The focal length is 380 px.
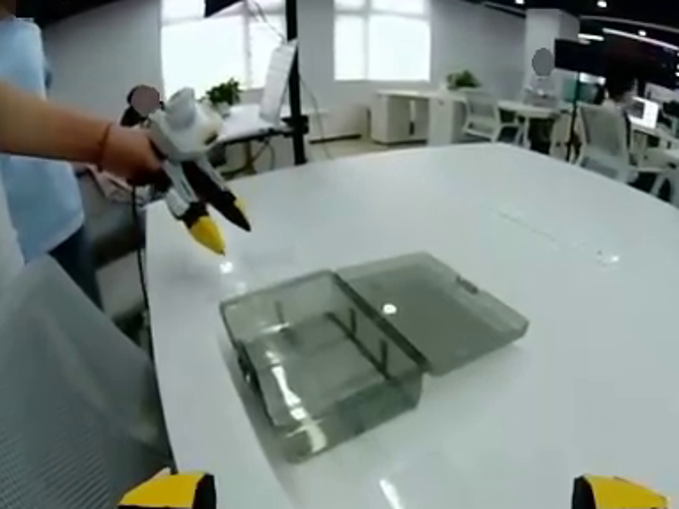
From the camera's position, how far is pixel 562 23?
409.8cm

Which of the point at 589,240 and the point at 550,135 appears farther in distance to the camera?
the point at 550,135

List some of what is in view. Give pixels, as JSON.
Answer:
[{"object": "grey mesh chair", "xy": [23, 467]}]

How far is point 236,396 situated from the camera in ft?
0.943

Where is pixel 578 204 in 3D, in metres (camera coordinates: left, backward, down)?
(-0.489, -0.666, -0.122)

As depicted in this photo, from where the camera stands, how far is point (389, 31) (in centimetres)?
474.2

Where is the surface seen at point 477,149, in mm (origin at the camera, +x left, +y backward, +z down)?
(-428, -1118, -348)

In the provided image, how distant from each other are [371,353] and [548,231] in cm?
40.5

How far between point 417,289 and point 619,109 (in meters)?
2.116

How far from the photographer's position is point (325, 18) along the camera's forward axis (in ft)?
14.442

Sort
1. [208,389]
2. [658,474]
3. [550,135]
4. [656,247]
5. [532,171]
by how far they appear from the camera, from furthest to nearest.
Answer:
[550,135] > [532,171] > [656,247] > [208,389] > [658,474]

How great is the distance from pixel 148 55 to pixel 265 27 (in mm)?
1508

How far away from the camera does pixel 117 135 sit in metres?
0.383

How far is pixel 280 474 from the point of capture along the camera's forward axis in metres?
0.220

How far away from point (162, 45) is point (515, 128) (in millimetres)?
4228

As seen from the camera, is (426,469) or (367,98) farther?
(367,98)

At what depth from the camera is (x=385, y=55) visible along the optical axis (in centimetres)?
487.0

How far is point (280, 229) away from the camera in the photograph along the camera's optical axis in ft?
1.941
